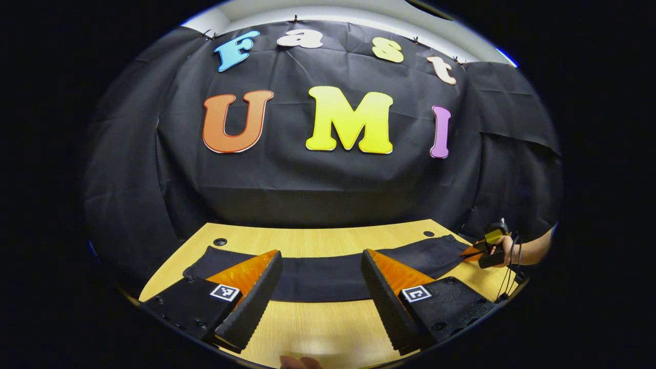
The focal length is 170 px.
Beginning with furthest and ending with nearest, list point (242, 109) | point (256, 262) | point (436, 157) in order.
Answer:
point (436, 157), point (242, 109), point (256, 262)

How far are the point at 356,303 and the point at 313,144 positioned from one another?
55.1 cm

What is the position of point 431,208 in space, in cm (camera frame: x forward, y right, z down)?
(73.7, 54.9, 12.2)

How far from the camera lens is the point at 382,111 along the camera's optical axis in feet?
1.850

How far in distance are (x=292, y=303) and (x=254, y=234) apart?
1.113 feet

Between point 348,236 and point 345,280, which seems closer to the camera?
point 345,280

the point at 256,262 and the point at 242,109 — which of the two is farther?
the point at 242,109

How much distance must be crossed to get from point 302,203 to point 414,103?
0.701m

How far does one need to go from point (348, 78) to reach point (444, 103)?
1.720 feet

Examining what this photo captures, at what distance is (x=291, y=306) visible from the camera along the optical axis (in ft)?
0.833

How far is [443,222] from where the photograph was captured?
792 millimetres

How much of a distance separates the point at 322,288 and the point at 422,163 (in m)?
0.679

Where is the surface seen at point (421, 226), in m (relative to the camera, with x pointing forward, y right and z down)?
(0.653, 0.434, 0.199)

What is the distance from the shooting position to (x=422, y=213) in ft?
2.402

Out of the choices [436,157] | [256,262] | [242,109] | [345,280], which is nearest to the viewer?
[256,262]

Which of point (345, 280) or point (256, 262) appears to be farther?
point (345, 280)

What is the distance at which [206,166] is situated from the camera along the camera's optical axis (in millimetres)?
501

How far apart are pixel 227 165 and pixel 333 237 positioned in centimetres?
49.0

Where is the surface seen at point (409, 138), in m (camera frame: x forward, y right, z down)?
(0.607, 0.349, -0.243)

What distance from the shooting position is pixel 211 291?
53 mm

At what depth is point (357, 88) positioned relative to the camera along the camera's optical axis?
1.733 feet

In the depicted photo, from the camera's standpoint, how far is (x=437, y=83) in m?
0.541

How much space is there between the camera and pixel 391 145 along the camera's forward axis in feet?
1.992
